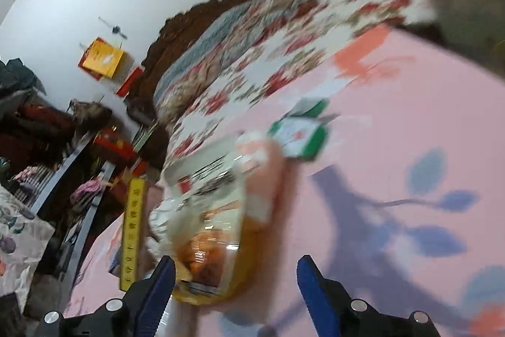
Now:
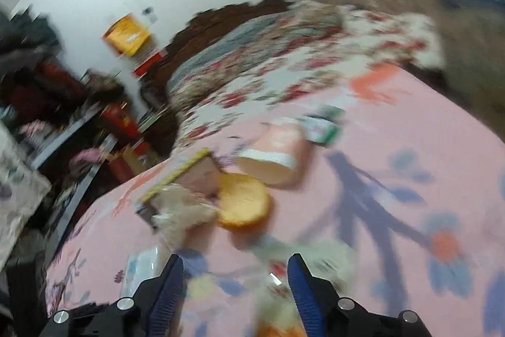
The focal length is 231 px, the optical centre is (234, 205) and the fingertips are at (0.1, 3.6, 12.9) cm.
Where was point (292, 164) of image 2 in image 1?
[261, 210]
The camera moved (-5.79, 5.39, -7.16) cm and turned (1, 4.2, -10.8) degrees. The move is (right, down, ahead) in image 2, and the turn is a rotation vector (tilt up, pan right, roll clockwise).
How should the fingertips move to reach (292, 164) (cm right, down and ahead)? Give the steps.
Match in image 1: (261, 210)
Lens distortion: small
With the camera's turn undone = (261, 210) rotated by (-1, -4.2, 10.8) degrees = (242, 217)
Shift in y = 217 − 164 = 53 px
Pixels from centre = 217 − 205 = 12 px
Depth = (focal length × move down − pixels from centre × move ahead) ÷ shift = (231 × 5.39 − 12 × (-7.16)) ÷ 53 = (1245.09 − (-85.92)) ÷ 53 = 1331.01 ÷ 53 = 25.1 cm
Right of the camera ≈ 6.5 cm
Down from the camera ≈ -4.7 cm
From the fingertips = (right, down, depth) − fingertips = (6.5, -4.7, 25.1) − (0.1, 3.6, 12.9) = (6.4, -8.3, 12.2) cm
Between the fingers? no
